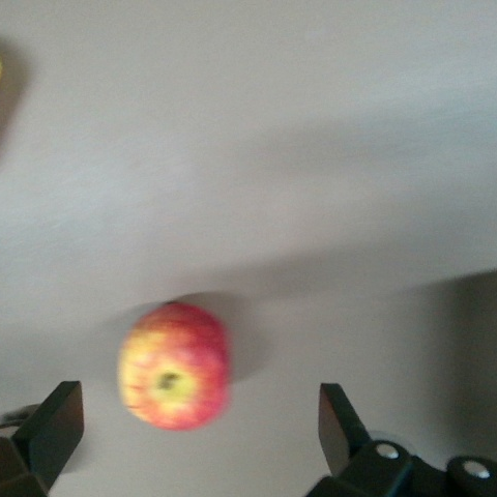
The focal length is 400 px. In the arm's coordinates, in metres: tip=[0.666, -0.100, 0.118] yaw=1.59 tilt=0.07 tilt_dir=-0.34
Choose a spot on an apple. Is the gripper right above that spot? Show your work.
Apple: at (173, 356)
Going straight down, the gripper lands at: (211, 341)
Gap right in the image ≈ -0.021 m
Gap up in the image ≈ -0.005 m
Image right, in the arm's axes = (cos(yaw), sin(yaw)) = (cos(1.59), sin(1.59)) = (-0.019, 1.000)
Image up, in the arm's axes = (-sin(yaw), cos(yaw)) = (-1.000, -0.019)
Move = gap right × image right + gap up × image up = -0.021 × (-0.019, 1.000) + (-0.005) × (-1.000, -0.019) = (0.005, -0.021) m
Target = tip + move = (0.666, -0.100) + (0.005, -0.021) = (0.671, -0.121) m
Distance to move = √(0.005² + (-0.021)²) = 0.022 m
Lined up (within 0.02 m)? 0.022 ≥ 0.02, so no
